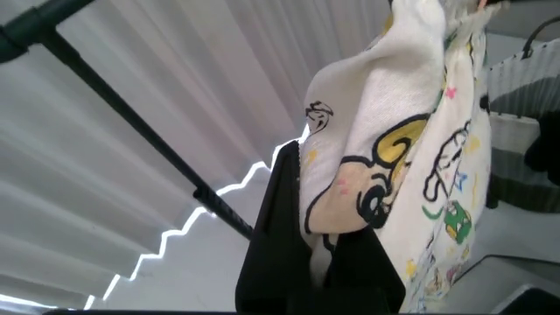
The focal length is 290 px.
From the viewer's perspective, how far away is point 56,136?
0.92 meters

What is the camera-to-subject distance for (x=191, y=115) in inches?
45.60

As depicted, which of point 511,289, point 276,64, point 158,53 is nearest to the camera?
point 511,289

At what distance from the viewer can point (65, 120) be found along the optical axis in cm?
91.0

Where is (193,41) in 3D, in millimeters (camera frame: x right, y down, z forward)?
(-290, -401, 985)

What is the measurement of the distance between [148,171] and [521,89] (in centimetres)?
142.2

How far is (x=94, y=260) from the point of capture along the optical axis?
1294 mm

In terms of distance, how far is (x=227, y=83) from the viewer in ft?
3.83

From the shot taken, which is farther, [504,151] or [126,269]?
[126,269]

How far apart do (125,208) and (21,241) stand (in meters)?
0.35

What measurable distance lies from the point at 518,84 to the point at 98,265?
72.20 inches

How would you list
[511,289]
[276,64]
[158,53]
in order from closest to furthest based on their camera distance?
[511,289]
[158,53]
[276,64]

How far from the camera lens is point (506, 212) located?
3.353 ft

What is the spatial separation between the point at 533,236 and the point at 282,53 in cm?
112.5

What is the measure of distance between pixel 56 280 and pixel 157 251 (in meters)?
0.42

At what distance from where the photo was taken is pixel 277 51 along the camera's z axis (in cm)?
119.1

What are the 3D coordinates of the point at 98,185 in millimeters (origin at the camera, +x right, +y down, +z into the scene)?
(-701, 111, 1112)

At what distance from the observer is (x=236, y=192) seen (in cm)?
153.9

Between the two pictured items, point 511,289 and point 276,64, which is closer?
point 511,289

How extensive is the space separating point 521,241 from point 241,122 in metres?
1.15

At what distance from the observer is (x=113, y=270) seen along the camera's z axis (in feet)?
4.59

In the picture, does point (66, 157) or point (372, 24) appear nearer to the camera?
point (66, 157)

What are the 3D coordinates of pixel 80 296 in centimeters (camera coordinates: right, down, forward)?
(-96.4, 67.7, 138.3)
